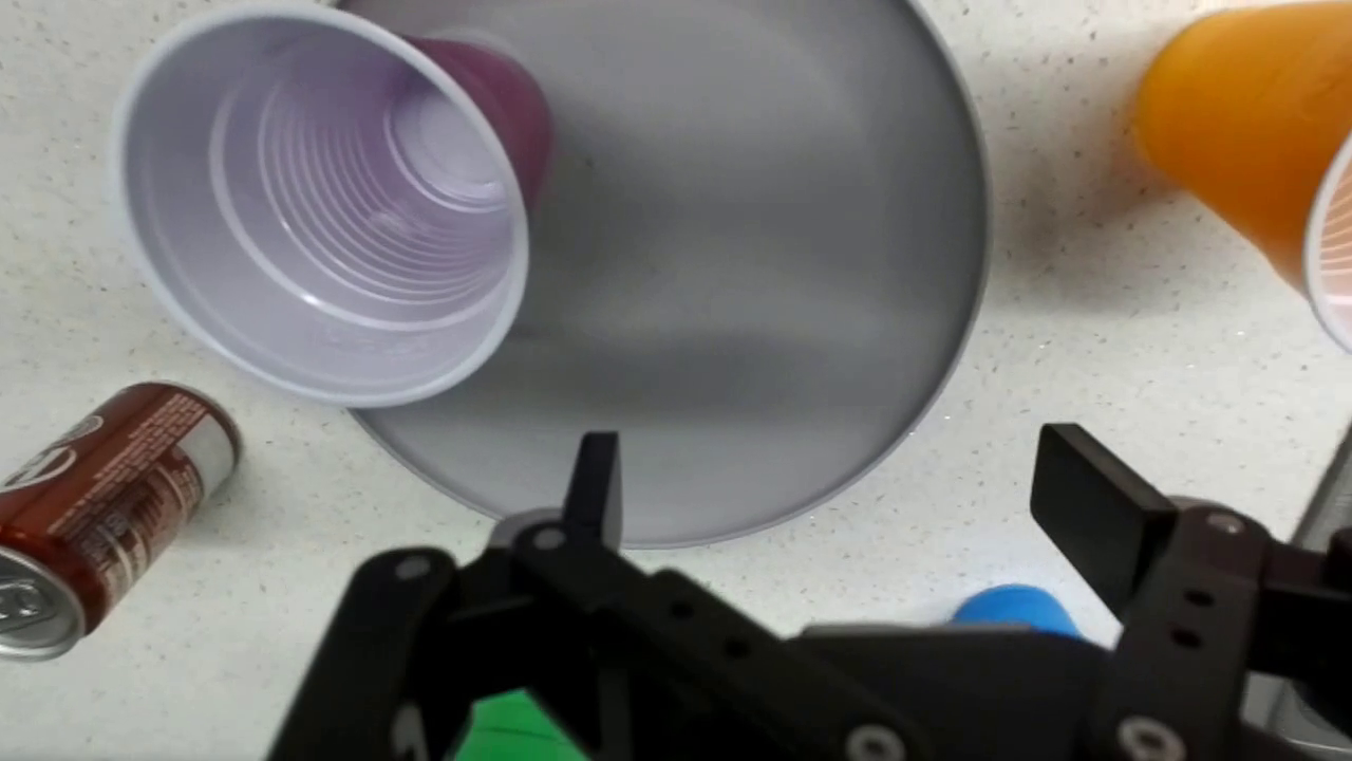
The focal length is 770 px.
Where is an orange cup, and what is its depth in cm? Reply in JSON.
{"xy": [1235, 137], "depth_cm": 20.9}
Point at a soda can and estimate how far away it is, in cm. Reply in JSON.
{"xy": [116, 497], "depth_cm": 27.8}
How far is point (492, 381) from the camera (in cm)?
32.8
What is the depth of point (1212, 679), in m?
0.075
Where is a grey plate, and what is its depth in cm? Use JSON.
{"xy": [761, 263], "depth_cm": 30.0}
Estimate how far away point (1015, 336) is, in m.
0.317
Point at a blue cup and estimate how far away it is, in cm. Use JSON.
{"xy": [1016, 607], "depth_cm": 37.0}
